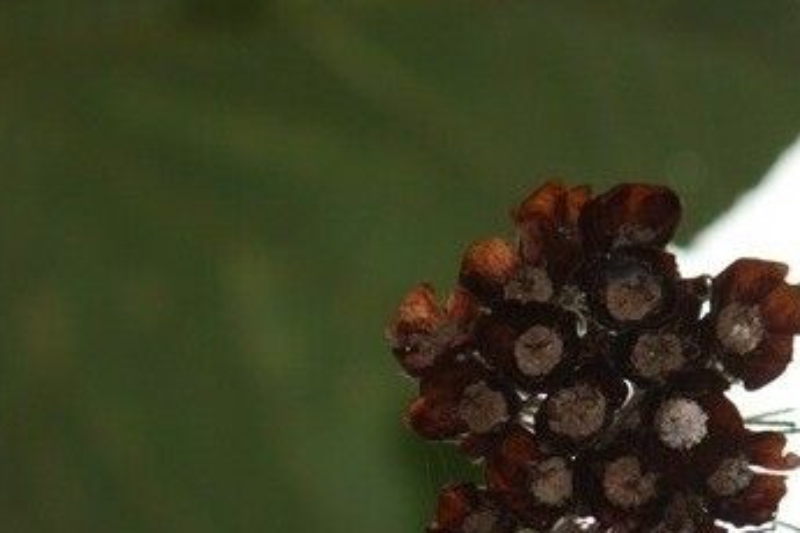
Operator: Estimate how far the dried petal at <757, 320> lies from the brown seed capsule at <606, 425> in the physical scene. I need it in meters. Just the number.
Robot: 0.015
